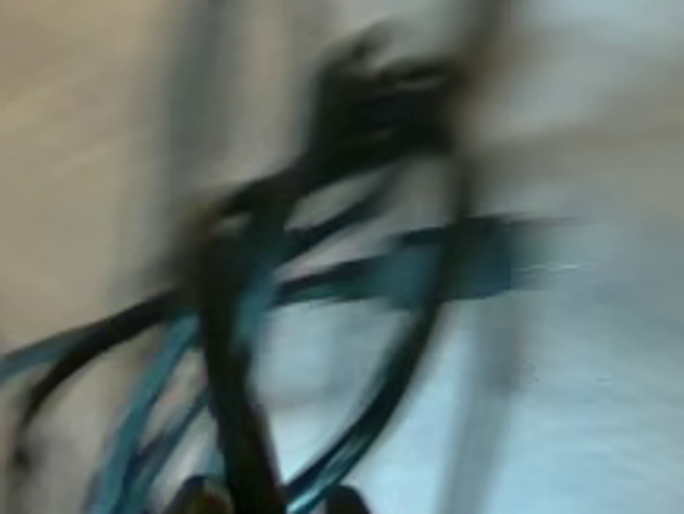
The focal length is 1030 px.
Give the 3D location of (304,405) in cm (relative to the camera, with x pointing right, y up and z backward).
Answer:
(-1.0, -3.7, -26.4)

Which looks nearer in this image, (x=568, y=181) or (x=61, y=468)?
(x=568, y=181)

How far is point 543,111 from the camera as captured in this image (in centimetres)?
21.9

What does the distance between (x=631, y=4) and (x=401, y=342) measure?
94 millimetres

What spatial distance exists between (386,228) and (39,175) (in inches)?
3.84

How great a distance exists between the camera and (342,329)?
0.253 metres

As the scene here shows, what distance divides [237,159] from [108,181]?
39 millimetres

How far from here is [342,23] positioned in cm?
22.8

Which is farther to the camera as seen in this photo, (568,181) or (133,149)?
(133,149)

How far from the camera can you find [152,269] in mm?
267

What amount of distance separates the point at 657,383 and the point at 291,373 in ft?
0.288

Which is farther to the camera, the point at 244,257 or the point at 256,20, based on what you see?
the point at 244,257

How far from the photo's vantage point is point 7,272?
28.5 centimetres

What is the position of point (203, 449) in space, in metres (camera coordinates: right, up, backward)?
(-0.038, -0.051, -0.279)

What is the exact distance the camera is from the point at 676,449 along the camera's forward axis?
0.763ft

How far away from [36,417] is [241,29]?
0.439 ft

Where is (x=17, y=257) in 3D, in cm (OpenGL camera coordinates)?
(-9.1, 0.0, -28.2)

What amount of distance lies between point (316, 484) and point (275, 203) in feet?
0.245

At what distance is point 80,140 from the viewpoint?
0.863ft

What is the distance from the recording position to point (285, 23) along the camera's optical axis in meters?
0.233

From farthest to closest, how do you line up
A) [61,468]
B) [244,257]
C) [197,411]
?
[61,468] → [197,411] → [244,257]

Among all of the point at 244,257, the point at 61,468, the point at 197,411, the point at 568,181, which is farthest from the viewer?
the point at 61,468

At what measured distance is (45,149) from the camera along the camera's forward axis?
268 mm
